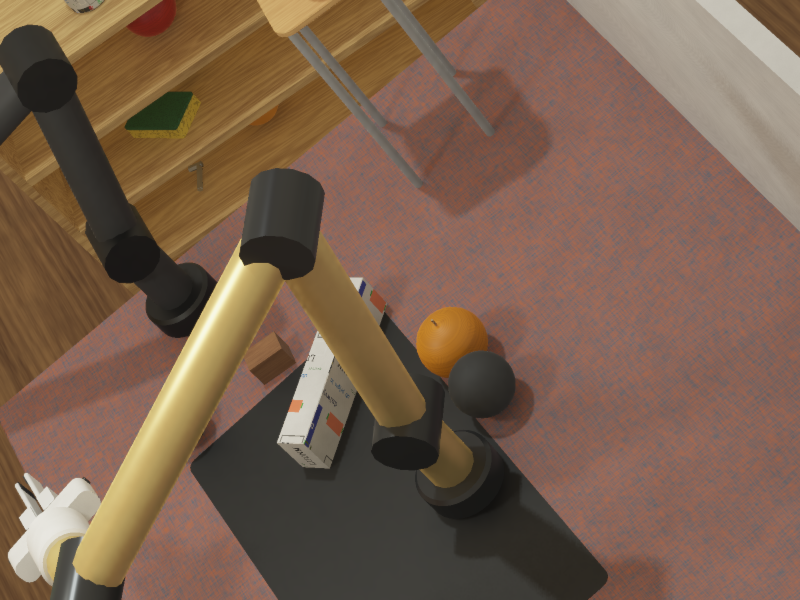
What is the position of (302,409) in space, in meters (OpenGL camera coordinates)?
(-0.099, -0.111, -2.323)

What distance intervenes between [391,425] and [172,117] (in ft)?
4.197

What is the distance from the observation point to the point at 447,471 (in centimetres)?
217.9

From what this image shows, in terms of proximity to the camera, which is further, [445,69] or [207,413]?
[445,69]

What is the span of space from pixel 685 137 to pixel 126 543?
0.734 metres

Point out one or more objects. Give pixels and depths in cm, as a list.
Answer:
- block (269, 358): 242.3 cm

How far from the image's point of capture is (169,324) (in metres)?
2.523

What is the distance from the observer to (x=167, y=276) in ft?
8.193

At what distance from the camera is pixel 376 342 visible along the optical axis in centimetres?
202.4

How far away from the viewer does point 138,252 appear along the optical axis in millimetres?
2444

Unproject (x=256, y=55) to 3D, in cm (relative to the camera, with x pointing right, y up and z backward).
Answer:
(-20.8, 35.5, -331.9)

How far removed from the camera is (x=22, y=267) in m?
3.981

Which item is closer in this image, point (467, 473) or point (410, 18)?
point (467, 473)

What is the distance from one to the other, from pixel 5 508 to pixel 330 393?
147.2 cm

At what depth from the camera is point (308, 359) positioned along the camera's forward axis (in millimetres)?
2357

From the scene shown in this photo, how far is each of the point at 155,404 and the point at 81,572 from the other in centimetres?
17.6

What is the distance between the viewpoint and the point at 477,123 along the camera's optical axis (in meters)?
2.467

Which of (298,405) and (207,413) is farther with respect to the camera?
(298,405)
